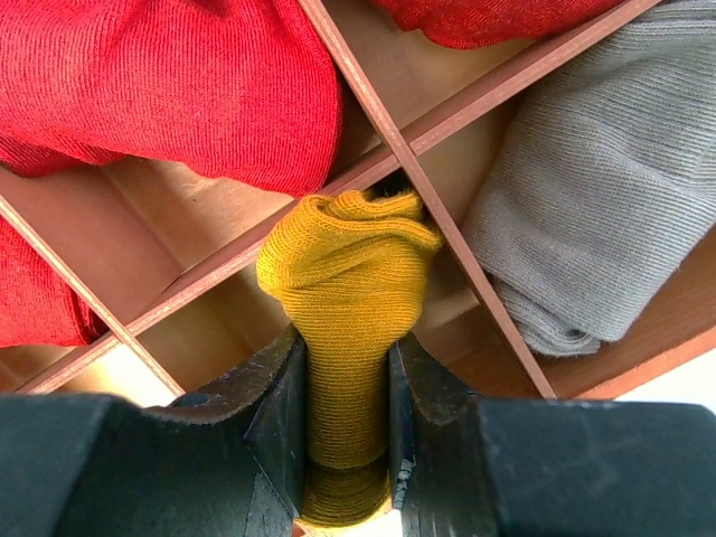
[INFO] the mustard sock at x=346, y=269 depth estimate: 0.11m.
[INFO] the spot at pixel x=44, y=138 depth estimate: 0.10m.
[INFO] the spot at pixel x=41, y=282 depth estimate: 0.11m.
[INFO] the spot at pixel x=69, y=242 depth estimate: 0.11m.
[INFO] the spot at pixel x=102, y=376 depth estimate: 0.17m.
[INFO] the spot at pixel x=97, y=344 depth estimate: 0.12m.
